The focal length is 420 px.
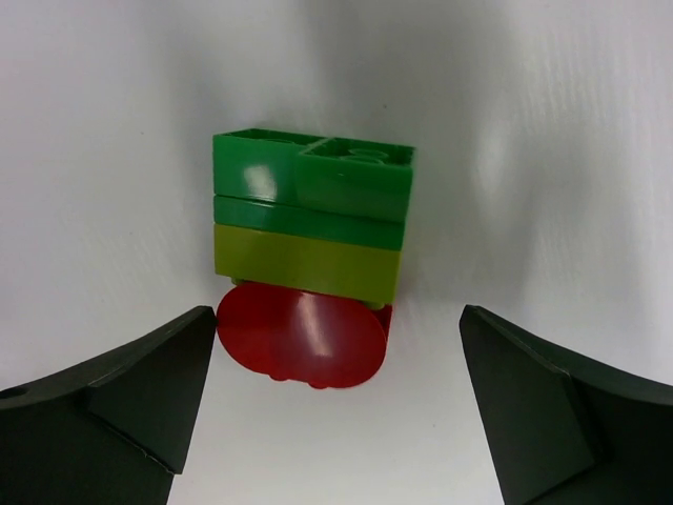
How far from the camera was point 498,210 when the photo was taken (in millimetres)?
153

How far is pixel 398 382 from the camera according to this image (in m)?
0.19

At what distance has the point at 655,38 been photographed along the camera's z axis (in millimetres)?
127

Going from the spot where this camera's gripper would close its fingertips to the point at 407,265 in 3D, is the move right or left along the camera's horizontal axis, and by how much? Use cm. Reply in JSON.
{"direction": "right", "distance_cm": 2.8}

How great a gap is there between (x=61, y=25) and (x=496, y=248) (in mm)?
185

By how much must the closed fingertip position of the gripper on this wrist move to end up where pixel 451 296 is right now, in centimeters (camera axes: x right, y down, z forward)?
(4.6, -0.6, 1.9)

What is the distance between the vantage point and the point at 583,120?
5.45 inches

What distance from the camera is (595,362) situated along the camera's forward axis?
0.09 m

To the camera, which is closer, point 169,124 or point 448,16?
point 448,16

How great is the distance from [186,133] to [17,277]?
0.12 m

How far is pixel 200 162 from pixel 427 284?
0.339 ft

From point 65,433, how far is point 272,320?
3.01 inches

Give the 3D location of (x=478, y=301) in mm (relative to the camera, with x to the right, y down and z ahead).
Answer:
(54, 18, 167)

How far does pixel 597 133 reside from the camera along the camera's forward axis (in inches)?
5.47

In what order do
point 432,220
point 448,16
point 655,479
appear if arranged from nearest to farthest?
1. point 655,479
2. point 448,16
3. point 432,220

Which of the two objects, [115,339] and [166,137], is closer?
[166,137]

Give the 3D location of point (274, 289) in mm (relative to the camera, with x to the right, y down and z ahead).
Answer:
(-23, 11, 137)

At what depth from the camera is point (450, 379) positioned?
182mm

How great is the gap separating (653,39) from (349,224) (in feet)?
0.36

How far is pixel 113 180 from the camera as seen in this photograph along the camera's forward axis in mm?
173

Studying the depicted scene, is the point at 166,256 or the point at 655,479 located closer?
the point at 655,479

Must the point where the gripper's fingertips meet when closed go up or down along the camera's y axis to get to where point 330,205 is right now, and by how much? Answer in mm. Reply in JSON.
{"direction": "up", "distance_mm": 37}

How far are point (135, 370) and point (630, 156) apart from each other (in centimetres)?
16.4

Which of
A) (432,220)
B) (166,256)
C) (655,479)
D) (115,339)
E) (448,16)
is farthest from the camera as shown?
(115,339)

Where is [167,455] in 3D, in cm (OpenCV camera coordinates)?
(-4.7, 5.3, 11.0)

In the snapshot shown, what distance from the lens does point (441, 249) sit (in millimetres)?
162

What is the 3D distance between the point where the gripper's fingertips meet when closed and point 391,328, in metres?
0.04
